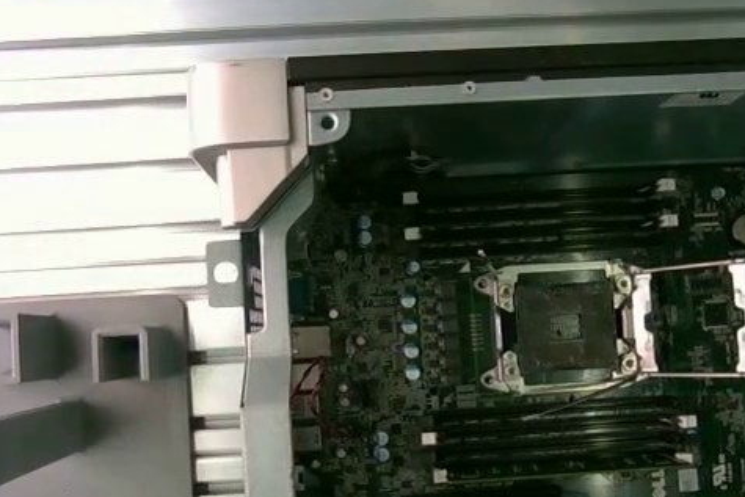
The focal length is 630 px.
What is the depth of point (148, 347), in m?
0.336
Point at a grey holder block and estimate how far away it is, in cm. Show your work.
Position in the image: (36, 334)
Endpoints: (14, 315), (14, 383)
Apparent size = 383 − 315 = 68 px
Physical size ≈ 3.6 cm
Distance = focal length × physical size / apparent size = 630 × 3.6 / 68 = 33.4 cm
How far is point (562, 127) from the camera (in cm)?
27.2
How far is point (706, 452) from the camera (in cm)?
36.5
